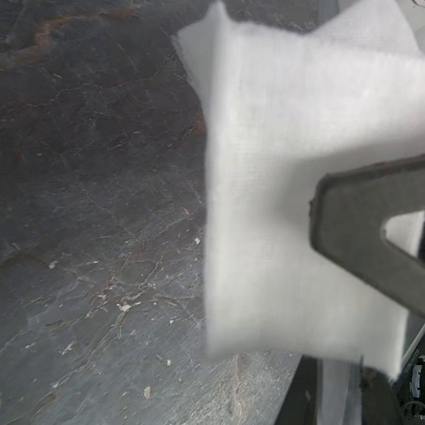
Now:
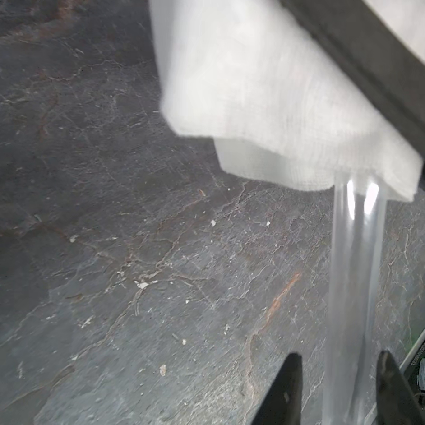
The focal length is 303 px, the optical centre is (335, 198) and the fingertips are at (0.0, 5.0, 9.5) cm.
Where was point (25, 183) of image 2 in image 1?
[2, 212]
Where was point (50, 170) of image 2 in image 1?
[28, 197]
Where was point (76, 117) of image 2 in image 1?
[54, 142]
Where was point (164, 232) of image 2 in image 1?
[146, 253]
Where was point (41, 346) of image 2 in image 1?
[20, 375]
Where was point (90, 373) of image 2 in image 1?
[72, 400]
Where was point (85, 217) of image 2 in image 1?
[64, 242]
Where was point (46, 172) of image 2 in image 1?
[23, 199]
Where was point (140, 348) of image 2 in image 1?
[123, 371]
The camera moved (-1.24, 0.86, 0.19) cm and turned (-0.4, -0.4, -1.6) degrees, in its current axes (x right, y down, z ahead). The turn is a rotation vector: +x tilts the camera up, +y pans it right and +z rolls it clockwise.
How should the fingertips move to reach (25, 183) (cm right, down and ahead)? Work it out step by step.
Same point in image 1: (2, 212)
Lens distortion: small
With the camera's turn undone = (2, 212) rotated by (0.4, 0.4, 1.6) degrees = (6, 201)
Shift in x = 6 - 25 = -19 px
Pixels from centre = 6 - 335 = -329 px
Depth = (focal length · move right - pixels from centre · move ahead) / shift = (303 · (-1.24) - (-329) · 0.19) / (-19) = (-375.72 - (-62.51)) / (-19) = -313.21 / (-19) = 16.5 cm
Right of the camera ≈ -17.0 cm
Down from the camera ≈ -0.7 cm
Offset = (right, down, depth) - fingertips = (-17.0, -0.7, 16.5) - (0.0, 5.0, 9.5) = (-17.0, -5.7, 7.0) cm
Would the fingertips close on that exact spot? no
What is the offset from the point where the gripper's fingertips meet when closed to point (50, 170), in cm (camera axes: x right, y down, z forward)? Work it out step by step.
Same point in image 1: (28, 197)
Lens distortion: small
With the camera's turn undone = (28, 197) rotated by (0.4, 0.4, 1.6) degrees = (32, 186)
Shift in x = 32 - 50 = -18 px
Pixels from centre = 32 - 335 = -303 px
Depth = (focal length · move right - pixels from centre · move ahead) / shift = (303 · (-1.24) - (-303) · 0.19) / (-18) = (-375.72 - (-57.57)) / (-18) = -318.15 / (-18) = 17.7 cm
Right of the camera = (x - centre x) · depth / focal length = (50 - 335) · 17.7 / 303 = -16.6 cm
Down from the camera = (y - centre y) · depth / focal length = (170 - 198) · 17.7 / 303 = -1.6 cm
Offset = (right, down, depth) - fingertips = (-16.6, -1.6, 17.7) - (0.0, 5.0, 9.5) = (-16.6, -6.6, 8.2) cm
Would the fingertips close on that exact spot? no
